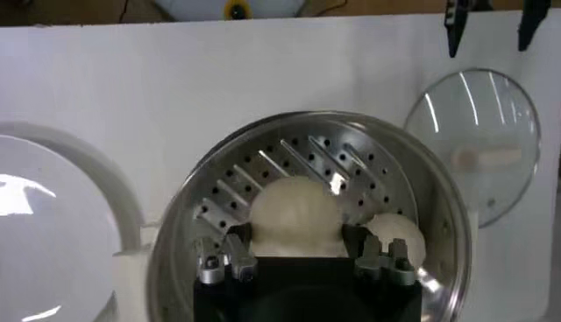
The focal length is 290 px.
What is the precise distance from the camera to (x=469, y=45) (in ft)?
1.594

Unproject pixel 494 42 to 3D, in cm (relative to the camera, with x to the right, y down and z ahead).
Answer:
(36.6, -20.8, 49.3)

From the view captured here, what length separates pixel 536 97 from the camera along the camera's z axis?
1.699 feet

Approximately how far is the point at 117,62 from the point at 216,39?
139mm

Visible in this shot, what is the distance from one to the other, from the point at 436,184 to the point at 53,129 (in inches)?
18.90

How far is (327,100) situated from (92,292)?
0.447m

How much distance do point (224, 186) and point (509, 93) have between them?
1.736ft

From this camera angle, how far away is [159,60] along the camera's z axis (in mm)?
402

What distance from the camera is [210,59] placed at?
415 mm

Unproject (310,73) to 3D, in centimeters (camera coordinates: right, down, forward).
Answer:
(4.2, -13.7, 44.6)

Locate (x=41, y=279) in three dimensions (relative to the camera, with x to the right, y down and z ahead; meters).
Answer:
(-0.345, 0.167, 0.406)

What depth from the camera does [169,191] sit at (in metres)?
0.426

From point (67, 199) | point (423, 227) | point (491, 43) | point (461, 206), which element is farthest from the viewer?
point (491, 43)

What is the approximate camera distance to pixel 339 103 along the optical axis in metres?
0.460

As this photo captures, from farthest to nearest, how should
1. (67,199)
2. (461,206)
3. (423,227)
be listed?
(67,199) > (423,227) > (461,206)

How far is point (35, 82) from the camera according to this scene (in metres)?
0.377

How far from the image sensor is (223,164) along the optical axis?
290mm

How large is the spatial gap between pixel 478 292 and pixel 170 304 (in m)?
0.586

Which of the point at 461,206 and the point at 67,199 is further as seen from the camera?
the point at 67,199

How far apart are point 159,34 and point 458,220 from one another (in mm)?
433

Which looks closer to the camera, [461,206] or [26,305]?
[461,206]

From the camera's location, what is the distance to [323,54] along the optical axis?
1.462 ft

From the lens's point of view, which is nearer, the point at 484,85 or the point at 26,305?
the point at 26,305
